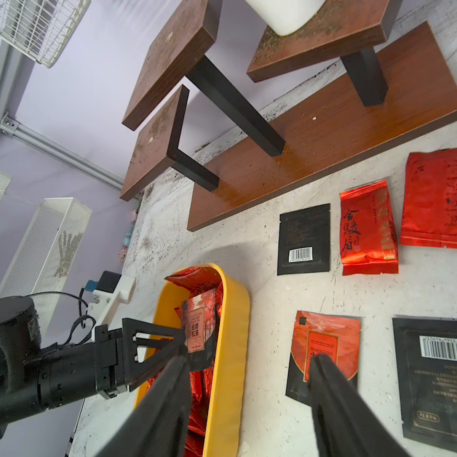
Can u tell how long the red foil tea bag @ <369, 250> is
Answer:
around 103 millimetres
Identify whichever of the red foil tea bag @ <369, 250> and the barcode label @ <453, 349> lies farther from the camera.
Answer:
the red foil tea bag
